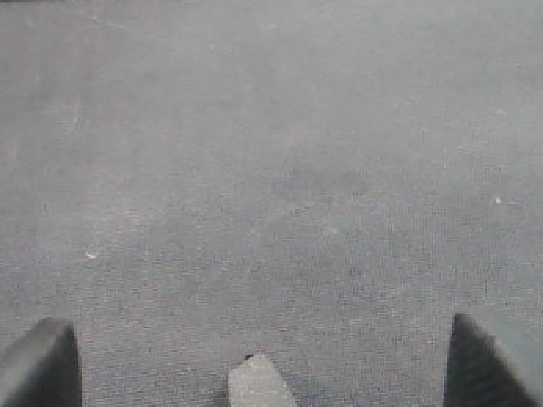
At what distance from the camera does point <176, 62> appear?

The z-distance from the camera to point <176, 62> is 71.4 cm.

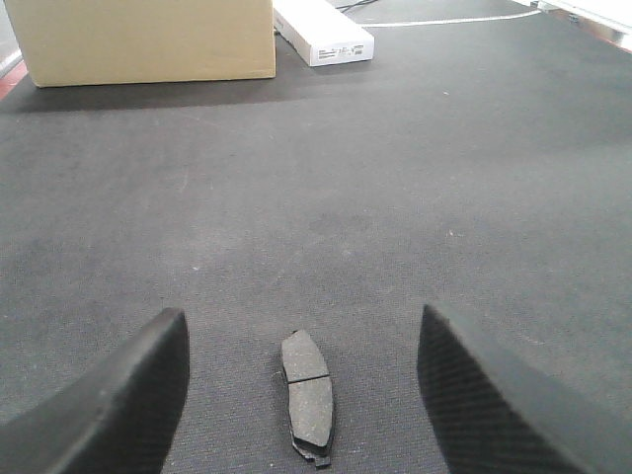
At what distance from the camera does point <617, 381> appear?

The z-distance from the camera to point <617, 381> is 38.2 cm.

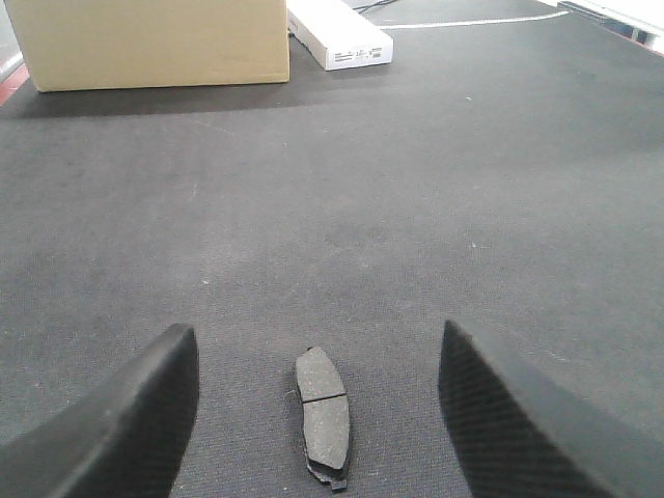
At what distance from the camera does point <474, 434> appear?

The z-distance from the camera to point <474, 434> is 10.0 cm.

